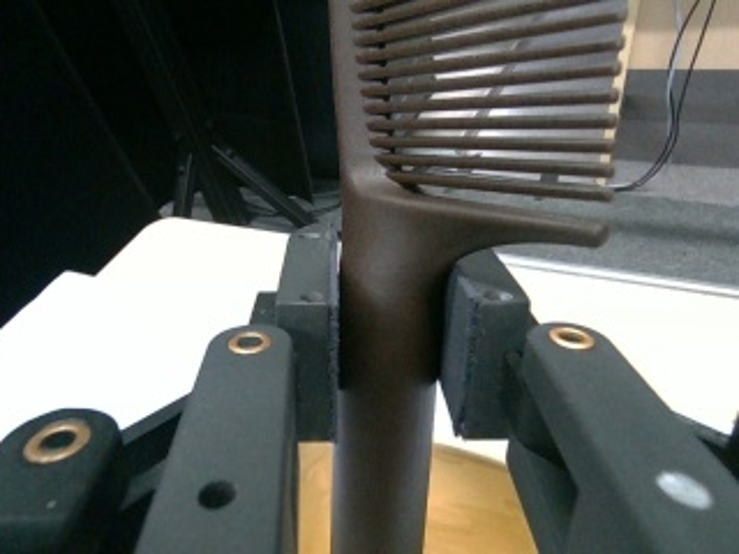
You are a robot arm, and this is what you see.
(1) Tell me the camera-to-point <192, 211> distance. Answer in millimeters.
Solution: 1360 mm
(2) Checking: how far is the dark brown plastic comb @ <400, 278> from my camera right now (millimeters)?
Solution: 91 mm
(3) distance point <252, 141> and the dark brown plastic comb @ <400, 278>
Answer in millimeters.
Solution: 1261 mm
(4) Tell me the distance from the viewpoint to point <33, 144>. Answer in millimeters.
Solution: 948 mm
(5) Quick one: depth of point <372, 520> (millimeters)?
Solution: 106 mm
